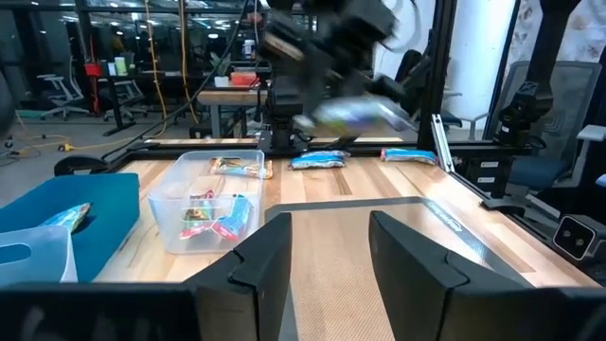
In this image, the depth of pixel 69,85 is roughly 404 cm.
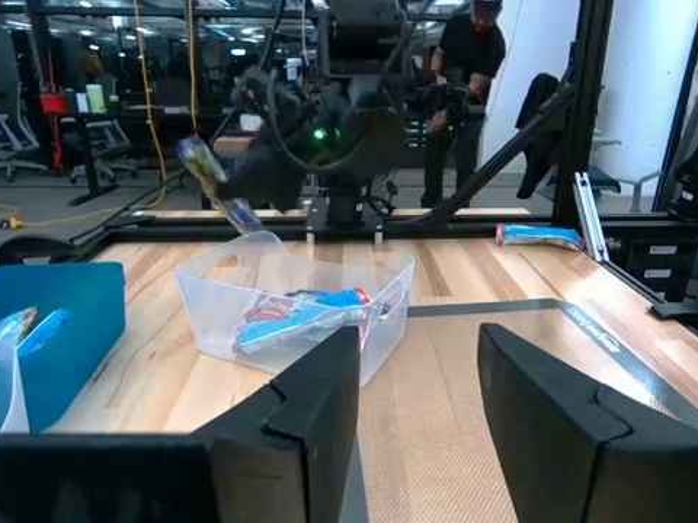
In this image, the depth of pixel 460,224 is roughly 77 cm.
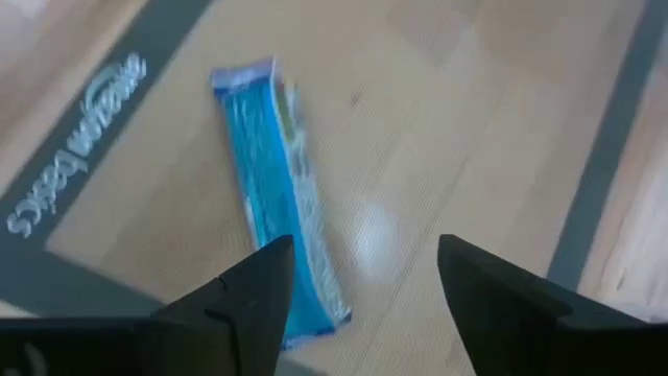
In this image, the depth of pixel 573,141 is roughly 23 cm.
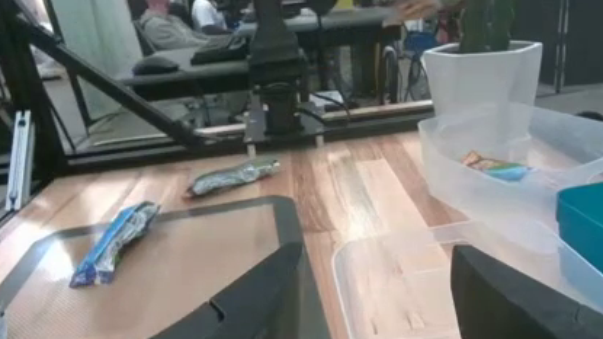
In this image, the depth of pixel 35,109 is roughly 71 cm.
